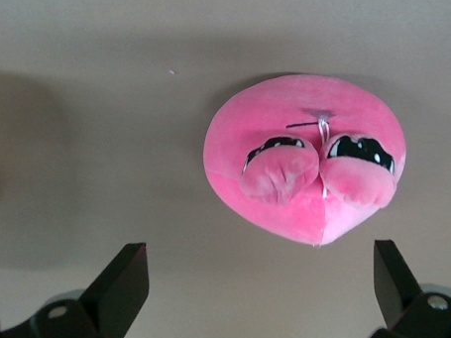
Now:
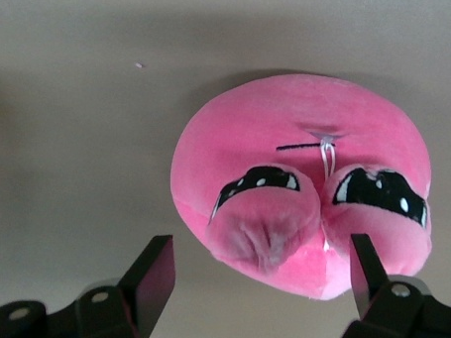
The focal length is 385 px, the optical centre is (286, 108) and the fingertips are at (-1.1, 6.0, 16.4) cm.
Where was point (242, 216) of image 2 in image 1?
[266, 164]
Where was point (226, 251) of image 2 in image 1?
[255, 190]
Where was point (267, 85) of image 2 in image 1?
[277, 83]
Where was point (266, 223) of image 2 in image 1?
[282, 167]
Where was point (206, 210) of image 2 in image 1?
[235, 174]
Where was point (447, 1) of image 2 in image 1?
[416, 15]
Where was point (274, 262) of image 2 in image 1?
[289, 190]
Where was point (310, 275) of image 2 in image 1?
[313, 218]
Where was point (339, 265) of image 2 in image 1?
[334, 208]
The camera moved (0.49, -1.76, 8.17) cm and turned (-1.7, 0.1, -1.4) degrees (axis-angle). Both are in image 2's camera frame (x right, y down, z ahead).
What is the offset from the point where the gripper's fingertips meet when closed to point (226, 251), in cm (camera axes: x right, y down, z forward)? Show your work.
In image 1: (255, 190)
Lens distortion: small
Without the rotation = (255, 190) rotated by (1.7, -0.1, 1.4) degrees = (253, 177)
Disparity in y = 177 - 251 = -74 px
Pixels from centre = 177 - 108 = 69 px
Depth = (focal length · move down - pixels from centre · move ahead) / disparity = (385 · (-1.76) - 69 · 8.17) / (-74) = (-677.6 - 563.73) / (-74) = -1241.33 / (-74) = 16.8 cm
Right of the camera = (x - centre x) · depth / focal length = (226 - 286) · 16.8 / 385 = -2.6 cm
Down from the camera = (y - centre y) · depth / focal length = (251 - 108) · 16.8 / 385 = 6.2 cm
Offset = (right, down, depth) - fingertips = (-2.6, 6.2, 16.8) - (-1.1, 6.0, 16.4) = (-1.5, 0.2, 0.4) cm
Between the fingers? yes
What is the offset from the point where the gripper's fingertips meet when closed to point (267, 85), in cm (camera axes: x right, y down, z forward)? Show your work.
In image 1: (277, 83)
Lens distortion: small
Without the rotation = (277, 83) rotated by (1.7, -0.1, 1.4) degrees = (277, 71)
Disparity in y = 71 - 85 = -14 px
Pixels from centre = 71 - 108 = -37 px
Depth = (focal length · move down - pixels from centre · move ahead) / disparity = (385 · (-1.76) - (-37) · 8.17) / (-14) = (-677.6 - (-302.29)) / (-14) = -375.31 / (-14) = 26.8 cm
Right of the camera = (x - centre x) · depth / focal length = (267 - 286) · 26.8 / 385 = -1.3 cm
Down from the camera = (y - centre y) · depth / focal length = (85 - 108) · 26.8 / 385 = -1.6 cm
Offset = (right, down, depth) - fingertips = (-1.3, -1.6, 26.8) - (-1.1, 6.0, 16.4) = (-0.2, -7.6, 10.4) cm
Between the fingers? no
